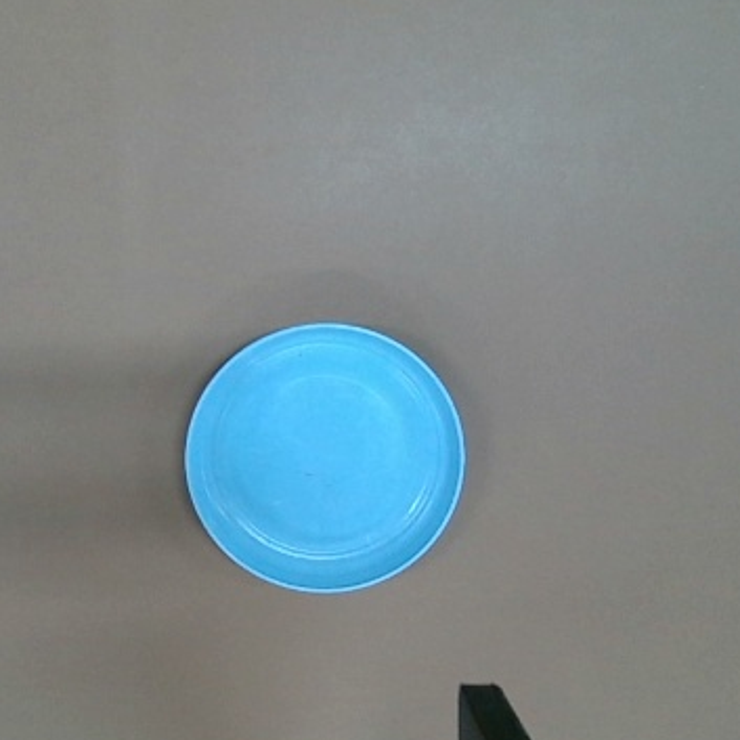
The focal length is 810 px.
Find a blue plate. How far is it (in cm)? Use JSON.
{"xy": [325, 458], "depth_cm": 59.2}
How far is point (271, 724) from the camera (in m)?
0.643
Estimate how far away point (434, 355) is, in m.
0.578
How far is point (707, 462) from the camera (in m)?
0.587
